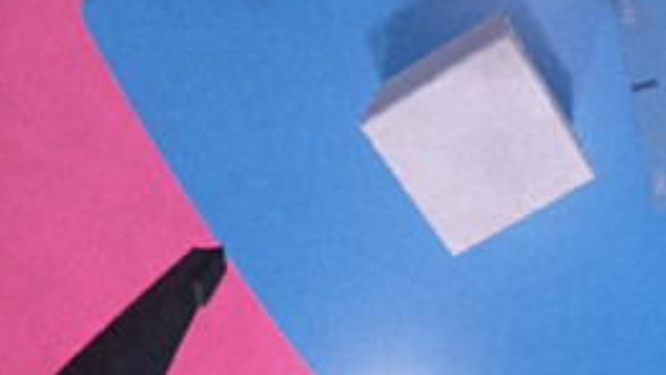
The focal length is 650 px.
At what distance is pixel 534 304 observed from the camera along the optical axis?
0.249 m

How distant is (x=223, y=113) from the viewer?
9.57 inches

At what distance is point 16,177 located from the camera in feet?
0.905

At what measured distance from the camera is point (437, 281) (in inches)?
9.95

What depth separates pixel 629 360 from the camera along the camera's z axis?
25.1 cm

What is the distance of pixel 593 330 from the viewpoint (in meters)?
0.248
